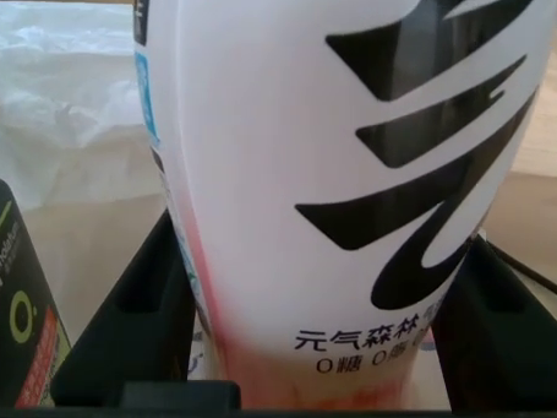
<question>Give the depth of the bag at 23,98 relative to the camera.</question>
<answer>Looks like 16.4 centimeters.</answer>
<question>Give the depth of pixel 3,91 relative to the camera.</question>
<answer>Looks like 16.0 centimeters.</answer>
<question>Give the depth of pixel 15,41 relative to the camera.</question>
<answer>Looks like 15.2 centimeters.</answer>
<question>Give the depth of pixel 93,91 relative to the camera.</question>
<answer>Looks like 16.5 centimeters.</answer>
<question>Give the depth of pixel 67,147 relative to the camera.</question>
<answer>Looks like 17.7 centimeters.</answer>
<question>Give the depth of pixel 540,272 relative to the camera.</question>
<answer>Looks like 24.8 centimeters.</answer>
